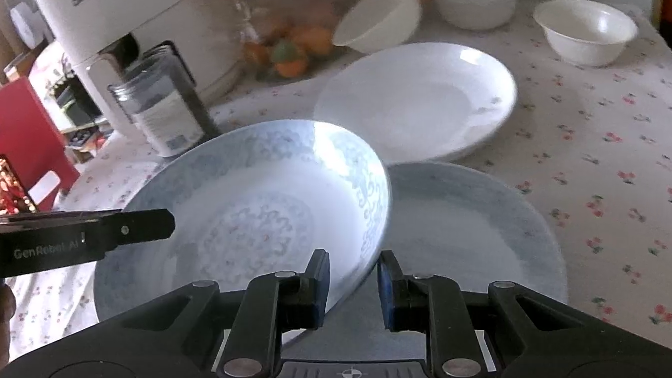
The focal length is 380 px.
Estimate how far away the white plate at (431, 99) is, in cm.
32.5
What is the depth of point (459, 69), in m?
0.345
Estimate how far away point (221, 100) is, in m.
0.448
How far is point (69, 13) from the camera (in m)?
0.315
